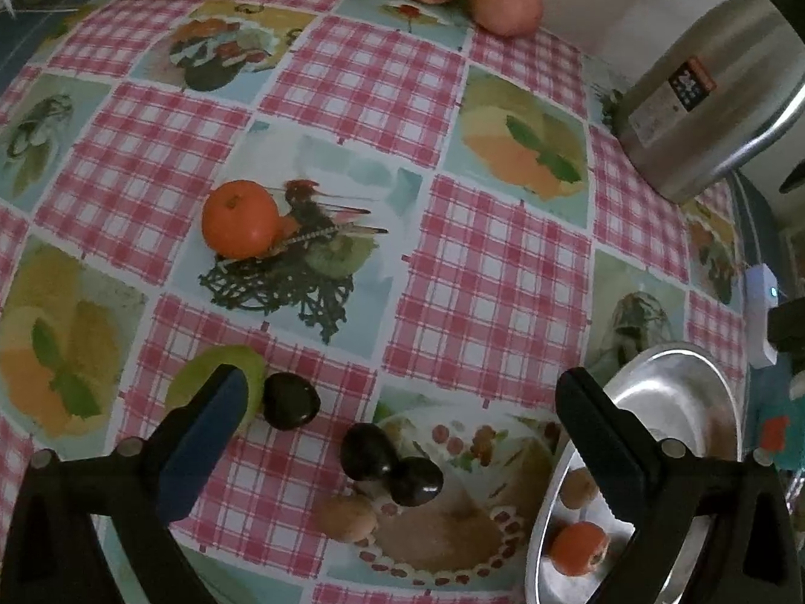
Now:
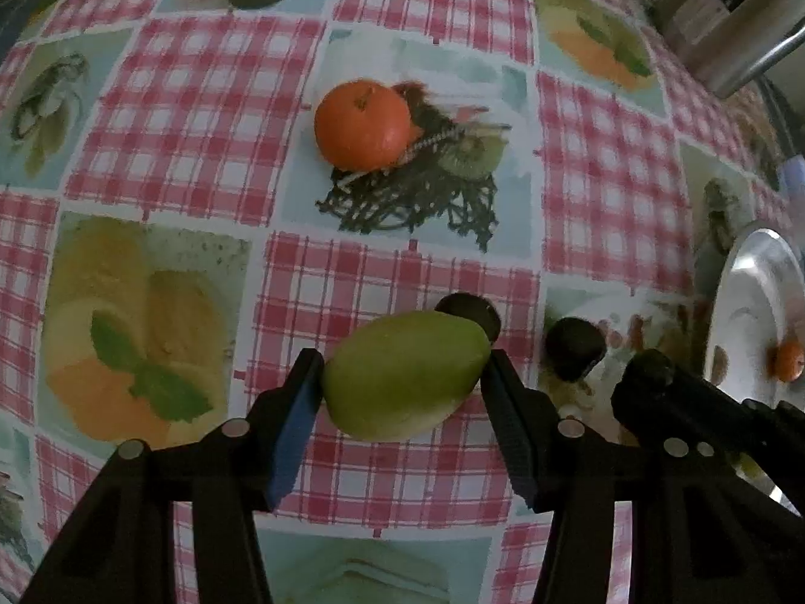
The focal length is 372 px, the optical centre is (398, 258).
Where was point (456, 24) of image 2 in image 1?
[367, 124]
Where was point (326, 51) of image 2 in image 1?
[243, 141]
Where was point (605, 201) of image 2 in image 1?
[474, 311]
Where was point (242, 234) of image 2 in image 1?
[143, 289]
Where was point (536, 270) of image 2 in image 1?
[373, 369]
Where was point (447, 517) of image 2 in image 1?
[261, 555]
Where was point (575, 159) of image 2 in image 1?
[449, 267]
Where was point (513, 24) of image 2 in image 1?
[427, 126]
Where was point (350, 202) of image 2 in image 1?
[224, 281]
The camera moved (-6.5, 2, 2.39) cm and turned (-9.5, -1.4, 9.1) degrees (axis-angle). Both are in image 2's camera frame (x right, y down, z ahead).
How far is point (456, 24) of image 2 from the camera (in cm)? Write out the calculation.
Match in image 1: (367, 124)
Lens distortion: too large to triangulate
Depth by eye ≈ 18.8 cm
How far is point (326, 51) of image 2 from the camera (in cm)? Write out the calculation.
Match in image 1: (243, 141)
Lens distortion: too large to triangulate
Depth by eye ≈ 17.1 cm
